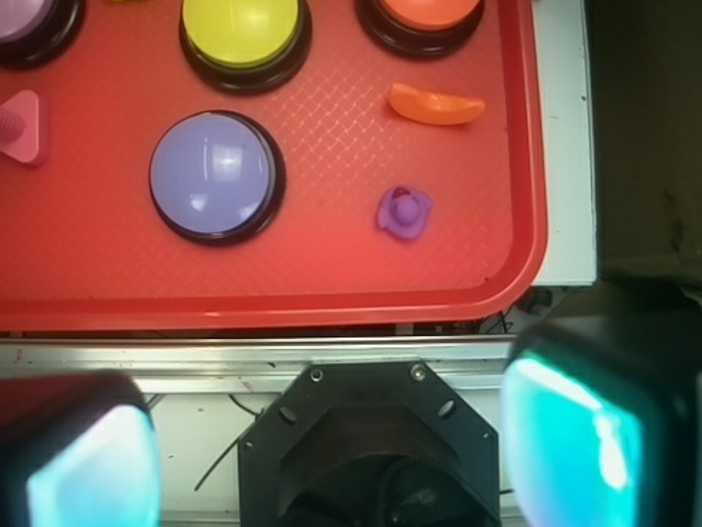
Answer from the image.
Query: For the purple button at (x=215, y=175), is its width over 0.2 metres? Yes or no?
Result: no
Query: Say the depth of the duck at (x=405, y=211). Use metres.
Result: approx. 0.286 metres
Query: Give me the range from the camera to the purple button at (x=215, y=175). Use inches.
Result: approx. 11.1 inches
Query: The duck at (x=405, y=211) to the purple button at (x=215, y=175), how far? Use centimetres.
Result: approx. 11.6 centimetres
